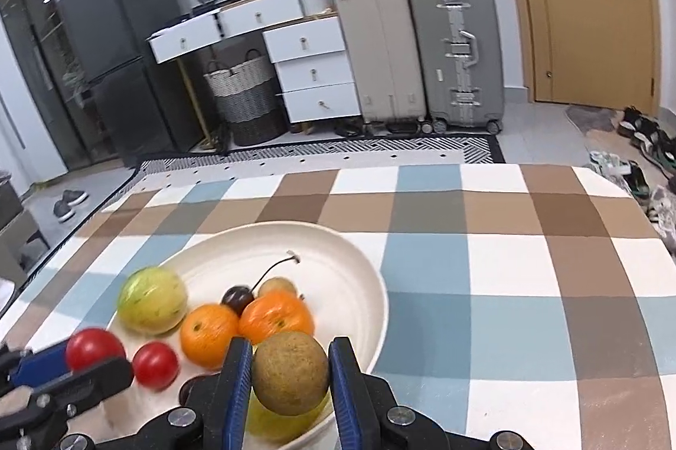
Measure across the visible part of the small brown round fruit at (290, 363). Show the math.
Actual span: about 2.8 cm
Endpoints: (290, 331), (290, 416)
Span in the image = 416 - 331 = 85 px
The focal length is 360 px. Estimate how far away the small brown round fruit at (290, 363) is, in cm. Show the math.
Distance from the camera = focal length * actual span / span in the image = 360 * 2.8 / 85 = 11.9 cm
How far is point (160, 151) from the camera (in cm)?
209.0
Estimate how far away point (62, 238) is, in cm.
173.4
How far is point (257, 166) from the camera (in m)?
1.626
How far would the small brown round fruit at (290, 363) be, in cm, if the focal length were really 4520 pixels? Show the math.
Distance from the camera = focal length * actual span / span in the image = 4520 * 2.8 / 85 = 148.9 cm
